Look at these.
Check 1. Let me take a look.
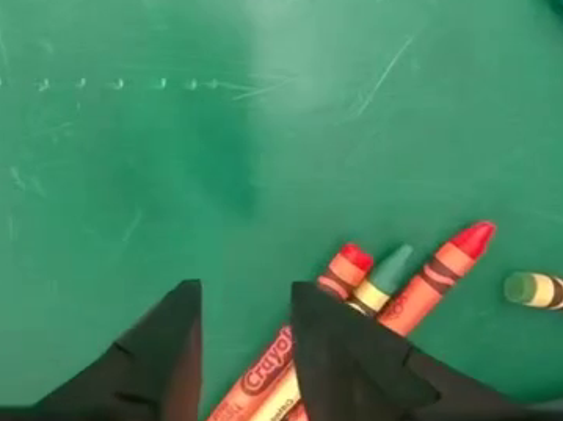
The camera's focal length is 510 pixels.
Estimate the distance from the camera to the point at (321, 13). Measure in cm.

approx. 11.8 centimeters

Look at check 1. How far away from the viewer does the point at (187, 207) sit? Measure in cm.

approx. 12.5 centimeters

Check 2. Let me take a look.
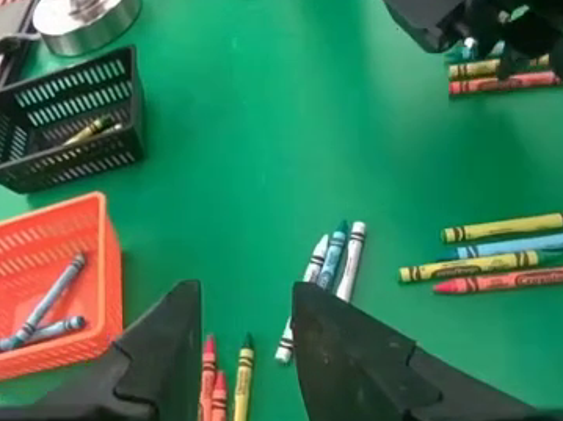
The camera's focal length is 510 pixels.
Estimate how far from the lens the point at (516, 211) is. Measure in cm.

approx. 34.8 centimeters

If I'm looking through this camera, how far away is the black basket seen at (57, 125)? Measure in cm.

approx. 48.9 centimeters

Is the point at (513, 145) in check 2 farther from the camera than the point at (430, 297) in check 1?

yes

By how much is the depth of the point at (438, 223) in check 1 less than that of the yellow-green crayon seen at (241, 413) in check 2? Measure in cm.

15.9 centimeters

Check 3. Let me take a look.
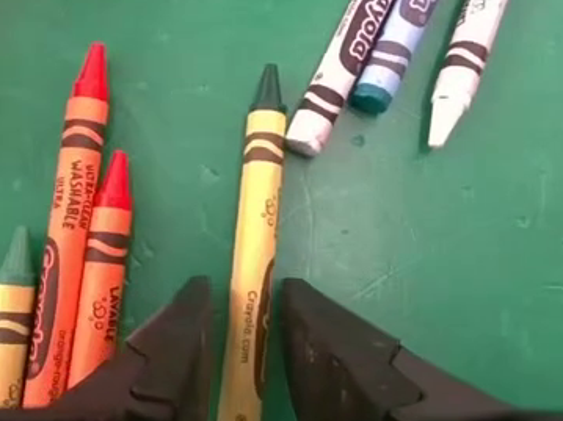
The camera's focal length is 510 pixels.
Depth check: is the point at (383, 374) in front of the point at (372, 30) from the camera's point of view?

yes

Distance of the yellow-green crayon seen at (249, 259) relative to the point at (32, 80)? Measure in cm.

approx. 6.5 centimeters

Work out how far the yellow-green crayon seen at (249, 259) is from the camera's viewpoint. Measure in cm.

approx. 10.5 centimeters

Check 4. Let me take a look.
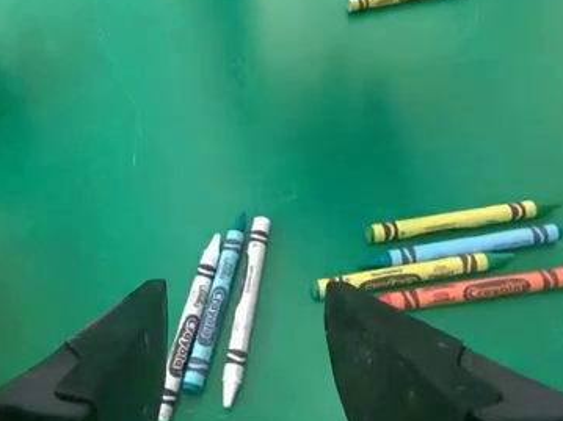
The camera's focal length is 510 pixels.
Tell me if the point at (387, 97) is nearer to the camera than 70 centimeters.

yes

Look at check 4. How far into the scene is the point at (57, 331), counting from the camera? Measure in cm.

approx. 23.1 centimeters

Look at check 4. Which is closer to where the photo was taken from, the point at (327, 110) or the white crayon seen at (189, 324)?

the white crayon seen at (189, 324)

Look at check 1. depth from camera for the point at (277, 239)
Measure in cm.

approx. 13.3 centimeters

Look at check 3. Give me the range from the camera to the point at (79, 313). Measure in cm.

approx. 9.8 centimeters

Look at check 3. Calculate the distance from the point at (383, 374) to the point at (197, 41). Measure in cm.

approx. 8.5 centimeters

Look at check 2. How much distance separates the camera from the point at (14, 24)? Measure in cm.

approx. 234.3 centimeters

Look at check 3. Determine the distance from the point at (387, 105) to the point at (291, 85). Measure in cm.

approx. 2.2 centimeters

